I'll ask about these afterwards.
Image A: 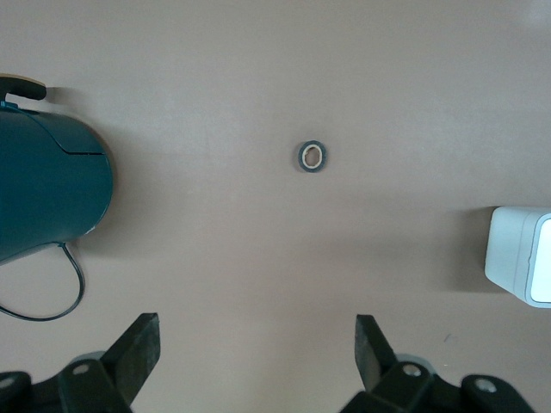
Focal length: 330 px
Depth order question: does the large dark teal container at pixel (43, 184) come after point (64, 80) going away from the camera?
nope
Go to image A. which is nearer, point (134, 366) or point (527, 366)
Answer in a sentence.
Between point (134, 366) and point (527, 366), the one that comes first in depth is point (134, 366).
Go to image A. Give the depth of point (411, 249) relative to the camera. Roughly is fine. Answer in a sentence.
Looking through the camera, point (411, 249) is about 621 mm away.
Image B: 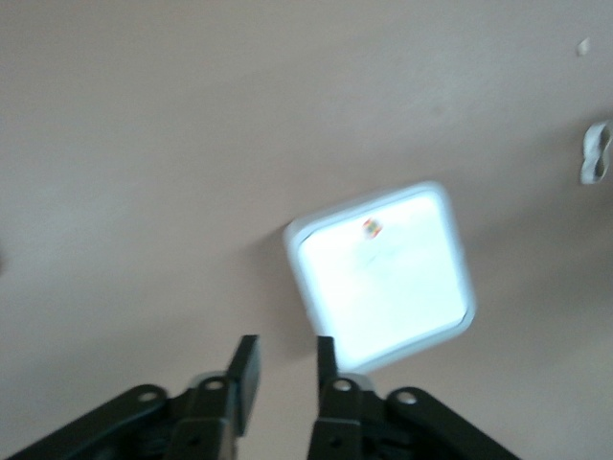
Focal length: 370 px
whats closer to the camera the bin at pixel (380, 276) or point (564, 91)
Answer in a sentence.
When the bin at pixel (380, 276) and point (564, 91) are compared by distance to the camera, the closer is the bin at pixel (380, 276).
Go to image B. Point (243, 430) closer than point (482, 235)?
yep
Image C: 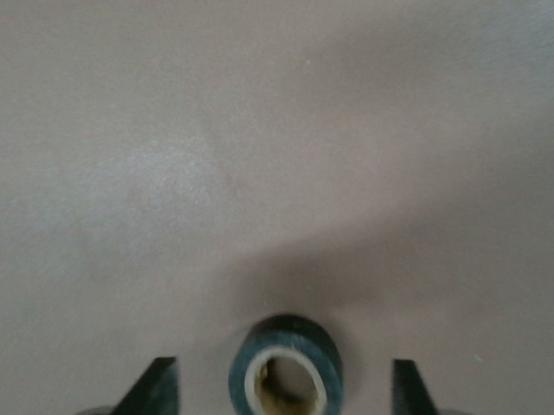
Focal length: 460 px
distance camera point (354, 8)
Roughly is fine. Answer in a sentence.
The distance between the lens and point (354, 8) is 180 mm.
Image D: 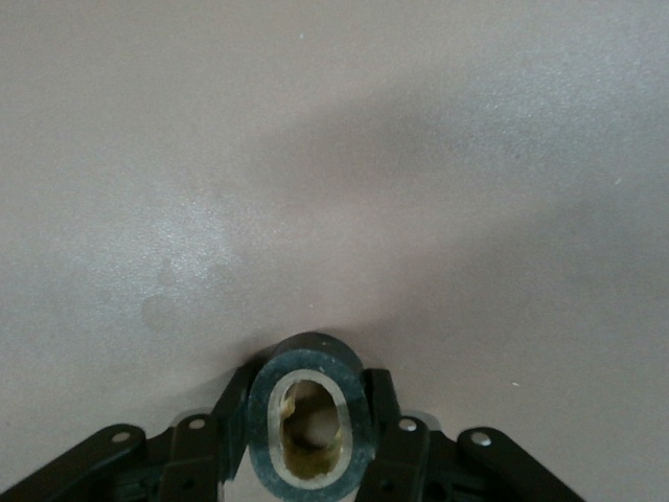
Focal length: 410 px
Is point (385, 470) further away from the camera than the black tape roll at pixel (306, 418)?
nope
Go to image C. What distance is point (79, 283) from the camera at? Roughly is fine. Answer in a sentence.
The distance between the camera and point (79, 283) comes out to 215 mm.
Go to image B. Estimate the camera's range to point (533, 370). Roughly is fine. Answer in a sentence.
The photo places point (533, 370) at a depth of 505 mm.
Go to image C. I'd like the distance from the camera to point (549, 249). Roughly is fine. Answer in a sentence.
Point (549, 249) sits 187 mm from the camera.
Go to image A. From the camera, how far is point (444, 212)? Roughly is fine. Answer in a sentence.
In camera coordinates, point (444, 212) has a depth of 612 mm.
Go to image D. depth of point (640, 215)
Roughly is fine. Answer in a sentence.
The z-distance from the camera to point (640, 215) is 143 mm.
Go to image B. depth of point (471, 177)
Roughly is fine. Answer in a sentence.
The camera is separated from point (471, 177) by 459 mm.
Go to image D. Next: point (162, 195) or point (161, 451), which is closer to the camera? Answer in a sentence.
Point (162, 195) and point (161, 451) differ in depth, and the closer of them is point (161, 451).
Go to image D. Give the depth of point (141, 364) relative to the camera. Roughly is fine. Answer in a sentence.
From the lens, point (141, 364) is about 152 mm away.
